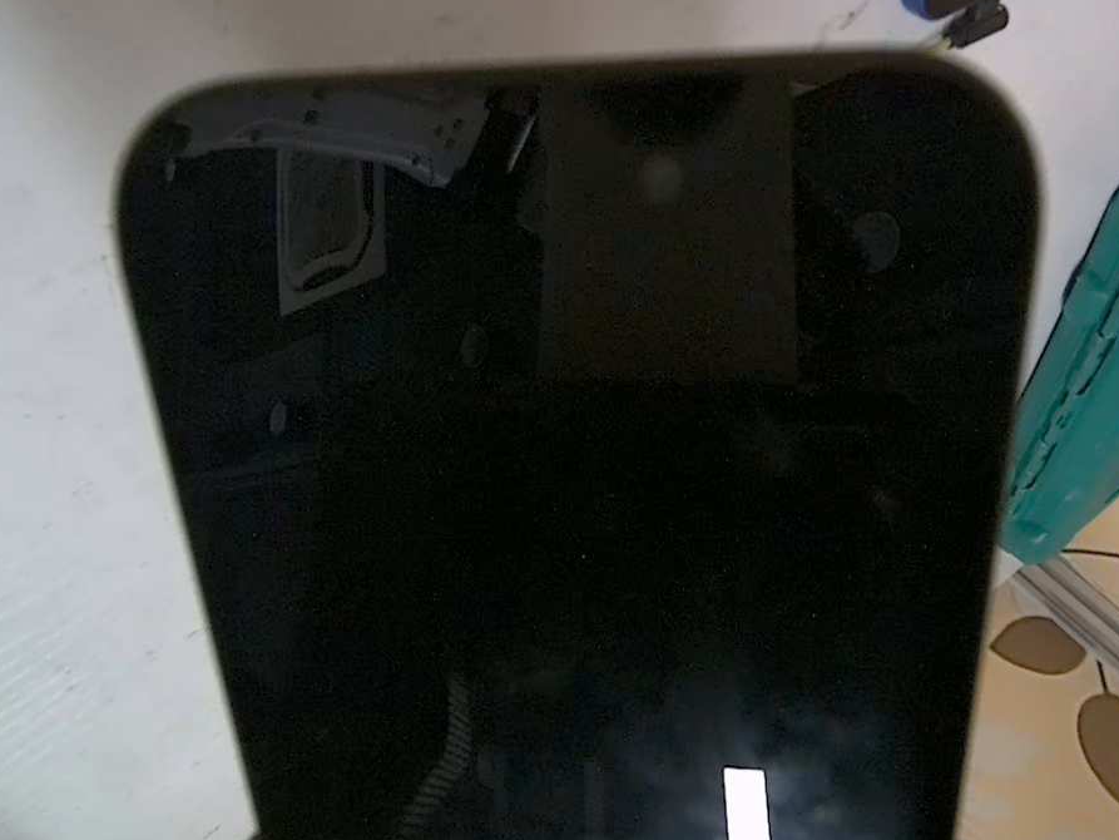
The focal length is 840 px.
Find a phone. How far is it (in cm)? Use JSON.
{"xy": [584, 340], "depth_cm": 7.0}
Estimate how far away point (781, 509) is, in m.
0.074
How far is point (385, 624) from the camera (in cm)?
7.8
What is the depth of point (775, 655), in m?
0.078
